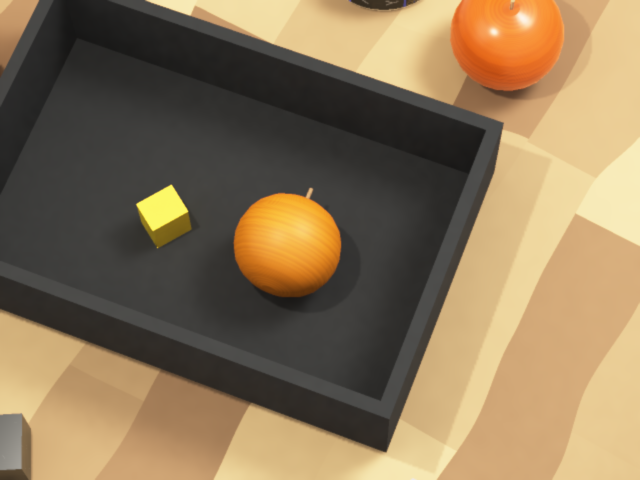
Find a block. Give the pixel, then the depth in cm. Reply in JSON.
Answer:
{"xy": [164, 216], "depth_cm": 112.8}

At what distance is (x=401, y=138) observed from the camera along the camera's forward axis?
1.159 meters

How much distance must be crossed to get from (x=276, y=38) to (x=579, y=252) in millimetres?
248

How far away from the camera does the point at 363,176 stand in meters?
1.169

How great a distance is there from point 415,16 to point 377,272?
0.611 ft

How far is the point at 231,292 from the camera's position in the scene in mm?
1141

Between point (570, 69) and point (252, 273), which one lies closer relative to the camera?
point (252, 273)

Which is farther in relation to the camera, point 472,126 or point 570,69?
point 570,69

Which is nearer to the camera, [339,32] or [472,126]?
[472,126]

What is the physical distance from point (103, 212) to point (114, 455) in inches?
6.29

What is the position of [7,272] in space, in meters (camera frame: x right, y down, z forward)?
(-0.185, 0.019, 1.071)

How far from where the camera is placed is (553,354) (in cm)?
112.7

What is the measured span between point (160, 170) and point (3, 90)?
118 millimetres

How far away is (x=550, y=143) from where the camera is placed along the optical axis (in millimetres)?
1179

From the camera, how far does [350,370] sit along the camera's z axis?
3.679ft

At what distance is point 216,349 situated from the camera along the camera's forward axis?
3.451ft

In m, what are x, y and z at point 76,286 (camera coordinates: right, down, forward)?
(-0.154, 0.029, 1.144)

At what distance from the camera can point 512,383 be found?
3.675 ft
